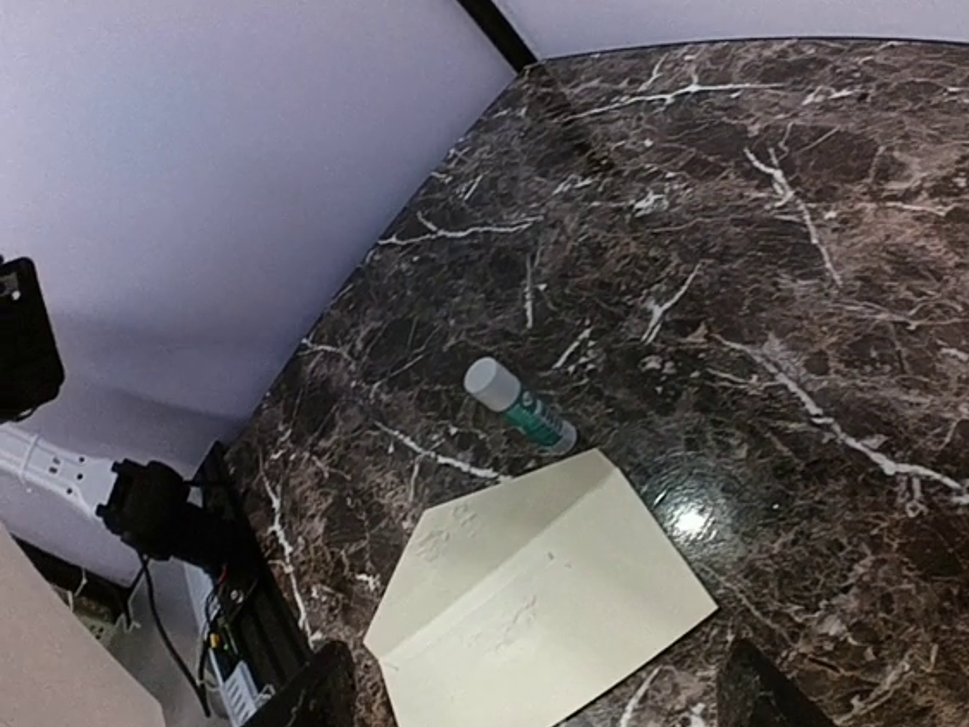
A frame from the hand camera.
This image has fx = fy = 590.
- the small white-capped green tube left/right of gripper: left
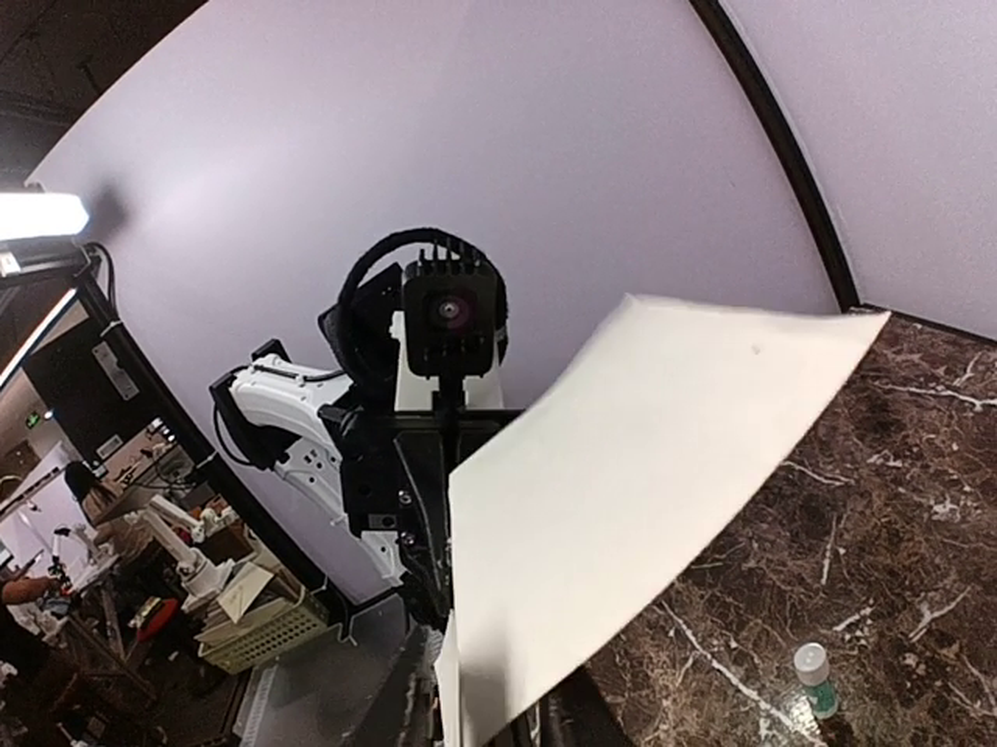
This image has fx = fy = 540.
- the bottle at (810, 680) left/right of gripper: right
